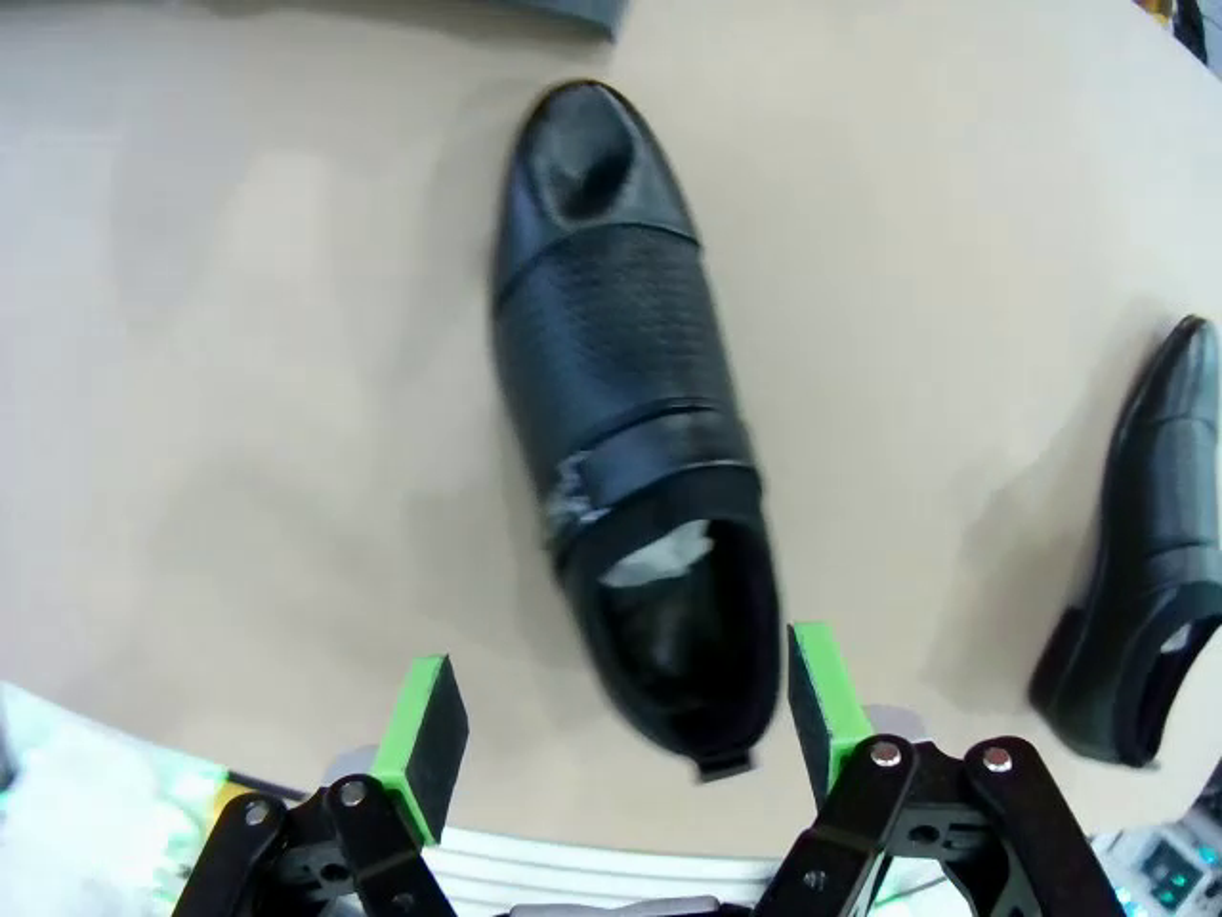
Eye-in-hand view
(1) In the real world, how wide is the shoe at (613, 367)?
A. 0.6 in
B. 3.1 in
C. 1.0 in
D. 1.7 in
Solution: B. 3.1 in
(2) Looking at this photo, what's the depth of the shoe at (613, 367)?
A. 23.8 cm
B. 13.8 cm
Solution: A. 23.8 cm
